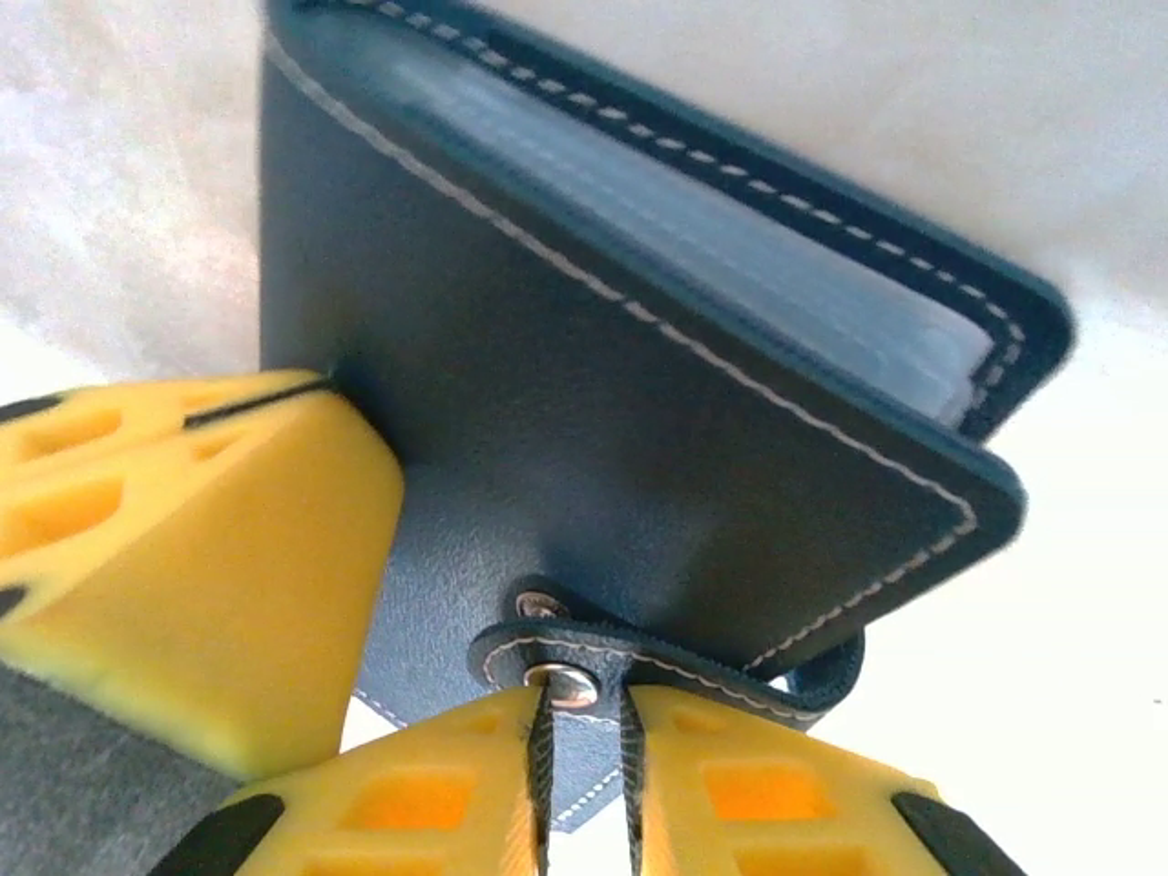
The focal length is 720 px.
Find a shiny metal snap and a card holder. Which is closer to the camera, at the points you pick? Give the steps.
Shiny metal snap: pixel (573, 688), depth ≈ 9.0 cm
Card holder: pixel (687, 387), depth ≈ 6.2 cm
Compare the depths: 6.2 < 9.0
Answer: card holder
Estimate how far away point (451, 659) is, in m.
0.11
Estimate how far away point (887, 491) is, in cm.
6.0
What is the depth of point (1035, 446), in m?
0.07
